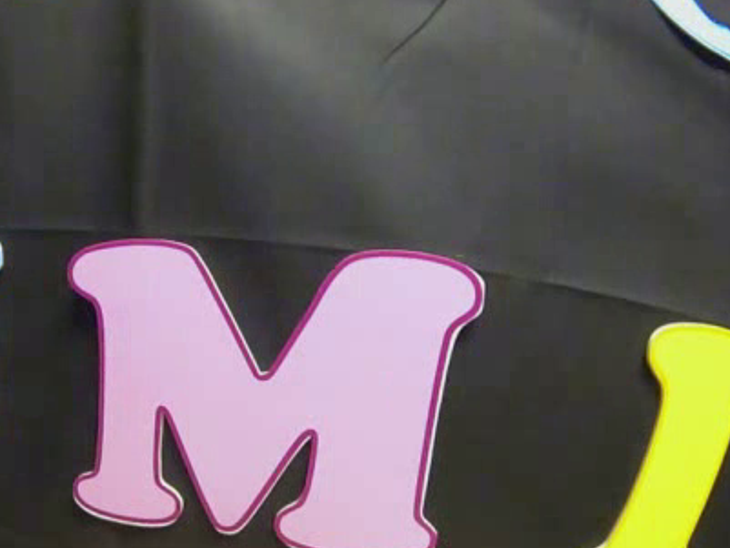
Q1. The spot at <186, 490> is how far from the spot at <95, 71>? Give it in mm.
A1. About 454 mm

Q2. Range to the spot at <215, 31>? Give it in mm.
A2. About 477 mm

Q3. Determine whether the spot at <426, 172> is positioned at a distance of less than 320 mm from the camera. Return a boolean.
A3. False

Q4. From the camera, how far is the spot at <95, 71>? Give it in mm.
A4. About 481 mm

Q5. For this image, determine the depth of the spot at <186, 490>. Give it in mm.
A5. About 486 mm

